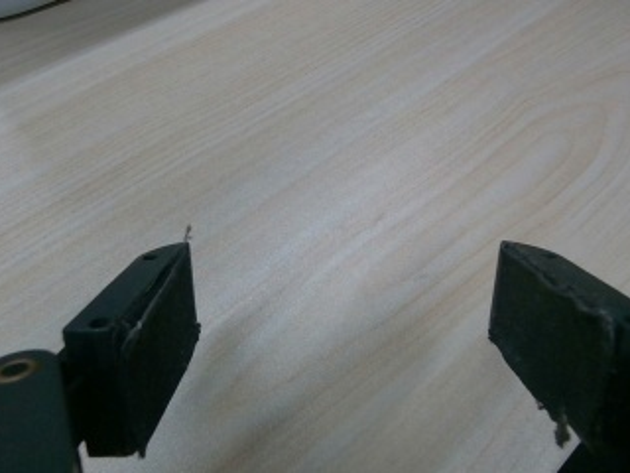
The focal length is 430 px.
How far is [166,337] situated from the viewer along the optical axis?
79mm

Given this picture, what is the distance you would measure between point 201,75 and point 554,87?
0.464 ft

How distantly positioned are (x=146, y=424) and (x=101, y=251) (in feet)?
0.25

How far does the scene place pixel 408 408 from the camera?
11.4 cm

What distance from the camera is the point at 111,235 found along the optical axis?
132 millimetres

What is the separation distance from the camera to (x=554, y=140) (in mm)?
161

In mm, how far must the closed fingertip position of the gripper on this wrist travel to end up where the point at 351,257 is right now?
20

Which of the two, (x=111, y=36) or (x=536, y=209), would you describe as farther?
(x=111, y=36)

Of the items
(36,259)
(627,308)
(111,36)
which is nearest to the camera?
(627,308)

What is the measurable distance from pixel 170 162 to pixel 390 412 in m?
0.10

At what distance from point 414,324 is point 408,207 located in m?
0.04

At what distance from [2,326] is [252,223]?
7.6 centimetres

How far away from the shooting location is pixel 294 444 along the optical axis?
0.11 meters

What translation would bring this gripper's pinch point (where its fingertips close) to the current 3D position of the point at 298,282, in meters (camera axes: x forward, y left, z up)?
(0.015, 0.014, -0.006)

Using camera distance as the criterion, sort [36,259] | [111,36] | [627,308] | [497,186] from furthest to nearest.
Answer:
[111,36] → [497,186] → [36,259] → [627,308]

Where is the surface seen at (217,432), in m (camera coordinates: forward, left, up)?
(0.109, 0.025, -0.050)

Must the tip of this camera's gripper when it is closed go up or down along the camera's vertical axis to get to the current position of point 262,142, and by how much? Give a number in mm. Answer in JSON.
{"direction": "up", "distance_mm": 41}

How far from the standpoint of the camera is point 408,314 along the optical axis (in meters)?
0.13

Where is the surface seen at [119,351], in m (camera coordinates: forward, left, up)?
(0.063, 0.029, -0.017)

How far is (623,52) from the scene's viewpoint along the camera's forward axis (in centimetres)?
18.6

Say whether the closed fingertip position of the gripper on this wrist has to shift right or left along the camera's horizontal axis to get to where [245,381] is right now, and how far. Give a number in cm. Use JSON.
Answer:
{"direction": "left", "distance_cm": 2.7}

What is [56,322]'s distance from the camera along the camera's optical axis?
0.12 metres

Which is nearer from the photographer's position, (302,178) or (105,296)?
(105,296)

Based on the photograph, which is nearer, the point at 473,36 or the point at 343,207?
the point at 343,207

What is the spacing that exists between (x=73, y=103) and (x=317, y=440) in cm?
14.3

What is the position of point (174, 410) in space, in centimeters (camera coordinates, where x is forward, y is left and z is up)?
(11.1, 3.7, -4.5)

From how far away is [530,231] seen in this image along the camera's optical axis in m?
0.14
